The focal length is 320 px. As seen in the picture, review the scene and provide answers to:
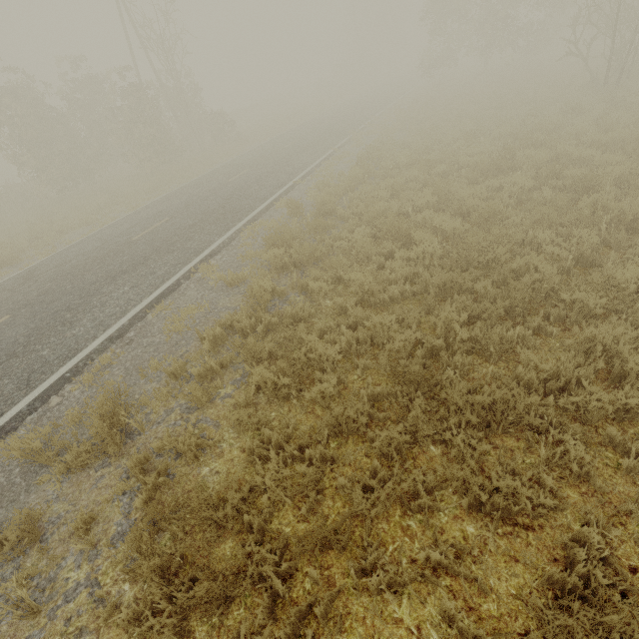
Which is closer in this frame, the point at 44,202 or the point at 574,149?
the point at 574,149

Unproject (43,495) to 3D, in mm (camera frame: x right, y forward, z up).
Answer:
(-3568, 4129, -2277)

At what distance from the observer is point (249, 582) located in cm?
289

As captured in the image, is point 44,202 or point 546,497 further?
point 44,202

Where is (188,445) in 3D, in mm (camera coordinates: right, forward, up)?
(-1689, 4109, -1624)

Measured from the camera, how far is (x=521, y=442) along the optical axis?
365 centimetres

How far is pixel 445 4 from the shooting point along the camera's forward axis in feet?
79.6

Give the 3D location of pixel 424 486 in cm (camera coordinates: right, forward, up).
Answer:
(111, 335, -176)

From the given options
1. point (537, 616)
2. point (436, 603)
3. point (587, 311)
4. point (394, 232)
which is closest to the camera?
point (537, 616)

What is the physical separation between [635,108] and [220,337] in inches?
661

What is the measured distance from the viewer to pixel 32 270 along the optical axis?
1066 centimetres

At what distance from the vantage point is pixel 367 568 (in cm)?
292

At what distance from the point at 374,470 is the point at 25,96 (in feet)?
94.4

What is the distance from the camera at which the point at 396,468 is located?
321 cm

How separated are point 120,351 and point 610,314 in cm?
851

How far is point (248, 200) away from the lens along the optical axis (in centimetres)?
1201

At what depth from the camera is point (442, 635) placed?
2477 mm

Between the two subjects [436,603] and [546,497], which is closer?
[436,603]

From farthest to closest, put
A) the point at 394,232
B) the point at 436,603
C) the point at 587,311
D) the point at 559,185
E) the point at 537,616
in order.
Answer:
the point at 559,185
the point at 394,232
the point at 587,311
the point at 436,603
the point at 537,616

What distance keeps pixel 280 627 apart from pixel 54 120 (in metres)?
28.5

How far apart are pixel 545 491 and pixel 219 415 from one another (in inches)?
155
